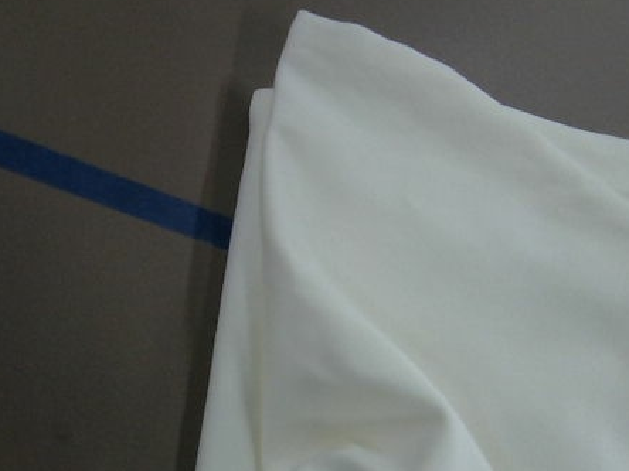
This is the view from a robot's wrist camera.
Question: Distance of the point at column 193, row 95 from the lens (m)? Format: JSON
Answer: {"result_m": 0.200}

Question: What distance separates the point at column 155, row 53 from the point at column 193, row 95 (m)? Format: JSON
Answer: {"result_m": 0.017}

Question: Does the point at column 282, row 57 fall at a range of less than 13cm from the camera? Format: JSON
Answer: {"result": false}

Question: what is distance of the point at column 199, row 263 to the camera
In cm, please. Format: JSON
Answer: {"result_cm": 18.5}

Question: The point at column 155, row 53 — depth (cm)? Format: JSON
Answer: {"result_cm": 19.9}

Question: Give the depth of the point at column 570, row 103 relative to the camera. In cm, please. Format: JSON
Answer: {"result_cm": 26.1}

